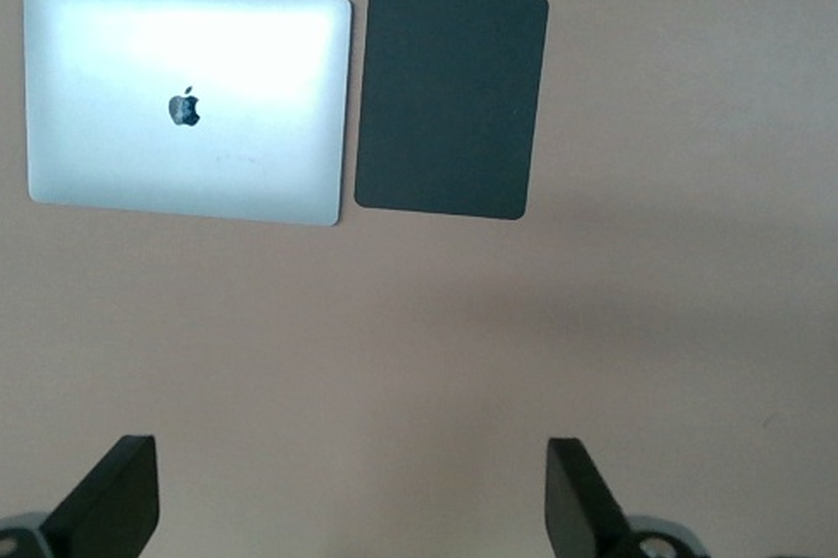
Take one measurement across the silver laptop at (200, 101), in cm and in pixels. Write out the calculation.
Physical span: about 30.6 cm
Edge pixels: (26, 90), (344, 111)
Span in the image = sqrt((344 - 26)^2 + (111 - 90)^2) = 319 px
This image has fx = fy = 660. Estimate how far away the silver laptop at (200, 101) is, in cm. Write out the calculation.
Distance = focal length * physical span / span in the image = 660 * 30.6 / 319 = 63.3 cm
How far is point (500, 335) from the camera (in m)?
0.66
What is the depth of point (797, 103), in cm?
60.8
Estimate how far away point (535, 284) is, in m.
0.65
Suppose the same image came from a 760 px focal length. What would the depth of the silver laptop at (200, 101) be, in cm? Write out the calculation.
Distance = focal length * physical span / span in the image = 760 * 30.6 / 319 = 72.9 cm
